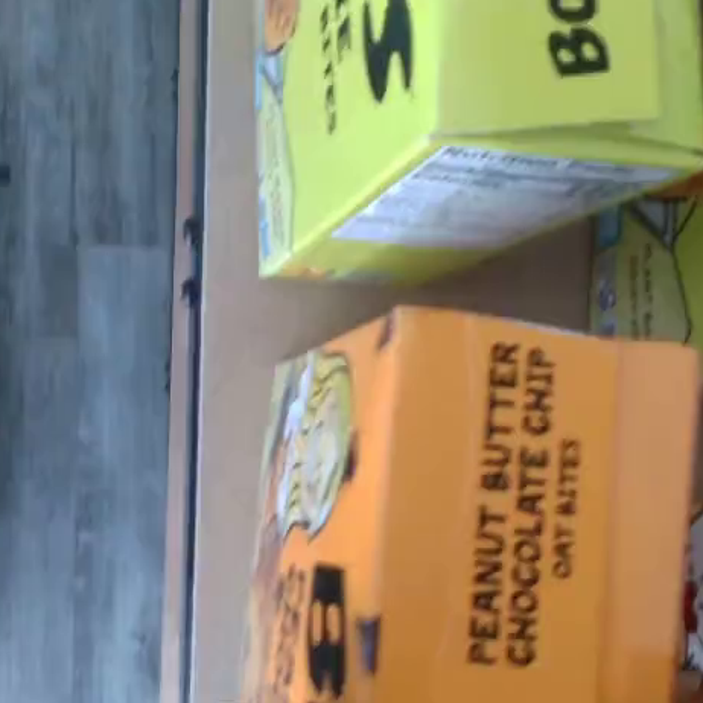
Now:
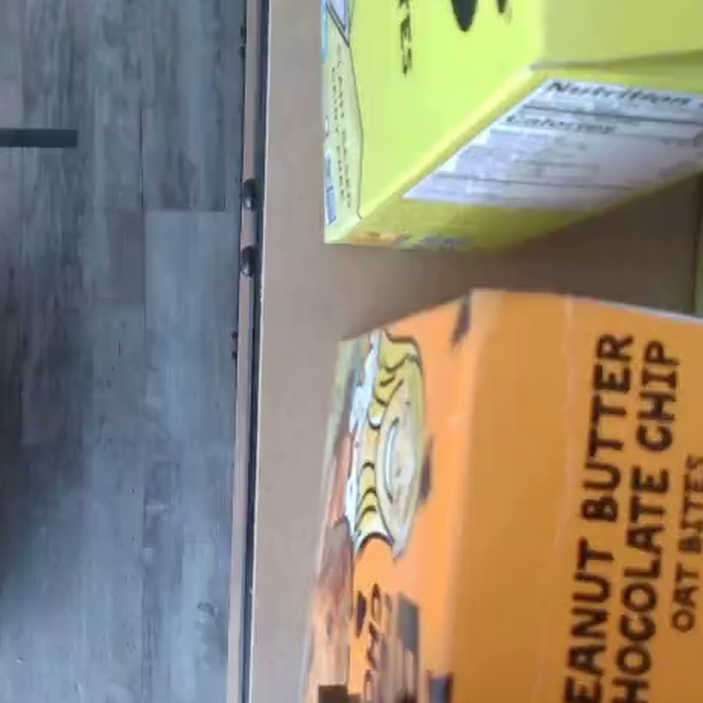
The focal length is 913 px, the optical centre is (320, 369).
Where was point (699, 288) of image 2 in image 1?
[592, 318]
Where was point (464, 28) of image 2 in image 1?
[378, 100]
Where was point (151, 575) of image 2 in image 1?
[82, 607]
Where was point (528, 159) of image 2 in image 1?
[435, 206]
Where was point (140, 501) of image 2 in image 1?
[72, 530]
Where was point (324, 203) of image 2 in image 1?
[259, 239]
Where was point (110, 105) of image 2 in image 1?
[43, 141]
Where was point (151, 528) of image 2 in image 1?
[82, 557]
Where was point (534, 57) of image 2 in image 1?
[432, 128]
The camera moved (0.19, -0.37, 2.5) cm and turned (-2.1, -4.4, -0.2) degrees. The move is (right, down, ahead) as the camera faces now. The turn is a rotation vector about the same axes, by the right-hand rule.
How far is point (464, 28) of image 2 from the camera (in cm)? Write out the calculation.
In image 1: (378, 100)
Lens distortion: small
Corrected for the turn = (378, 100) rotated by (2.1, 4.4, 0.2) degrees = (451, 61)
Shift in y = 61 - 28 = 33 px
Pixels from centre = 61 - 369 = -308 px
Depth = (focal length · move down - pixels from centre · move ahead) / shift = (913 · (-0.37) - (-308) · 2.5) / 33 = (-337.81 - (-770)) / 33 = 432.19 / 33 = 13.1 cm
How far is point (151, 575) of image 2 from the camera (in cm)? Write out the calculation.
In image 1: (82, 607)
Lens distortion: small
Corrected for the turn = (82, 607) rotated by (2.1, 4.4, 0.2) degrees = (157, 567)
Shift in y = 567 - 575 = -8 px, too small to triangulate
Depth ≈ 96.7 cm
